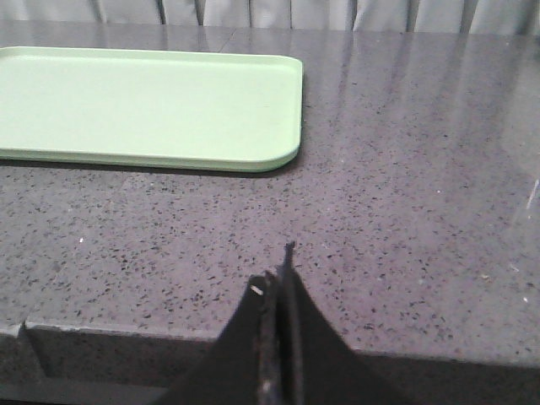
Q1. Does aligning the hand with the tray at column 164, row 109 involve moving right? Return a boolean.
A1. false

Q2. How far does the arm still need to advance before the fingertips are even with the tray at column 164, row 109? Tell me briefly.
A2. 11.1 inches from the fingertips.

